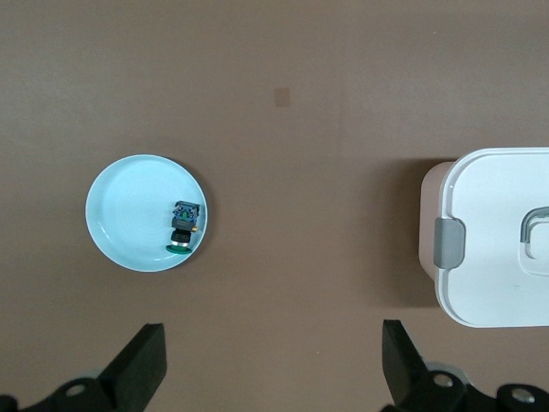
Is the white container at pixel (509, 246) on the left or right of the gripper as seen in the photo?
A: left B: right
B: right
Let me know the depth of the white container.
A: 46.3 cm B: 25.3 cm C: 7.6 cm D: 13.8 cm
A: 46.3 cm
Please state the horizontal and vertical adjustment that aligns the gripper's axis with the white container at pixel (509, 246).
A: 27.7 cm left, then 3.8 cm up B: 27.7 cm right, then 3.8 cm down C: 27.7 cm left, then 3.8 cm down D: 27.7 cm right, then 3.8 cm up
B: 27.7 cm right, then 3.8 cm down
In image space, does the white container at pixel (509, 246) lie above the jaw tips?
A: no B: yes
B: yes
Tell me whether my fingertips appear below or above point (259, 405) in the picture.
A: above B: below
A: above
